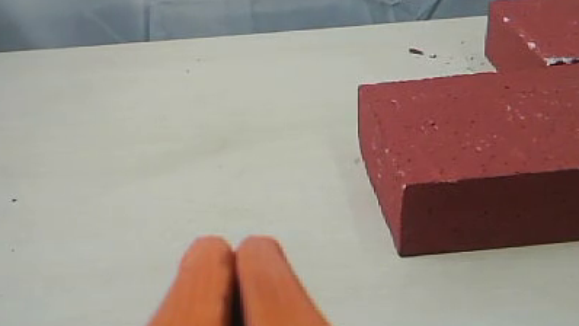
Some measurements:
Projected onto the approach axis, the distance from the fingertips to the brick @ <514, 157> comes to 25.2 cm.
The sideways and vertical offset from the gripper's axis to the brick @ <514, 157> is 15.3 cm to the right and 9.2 cm down.
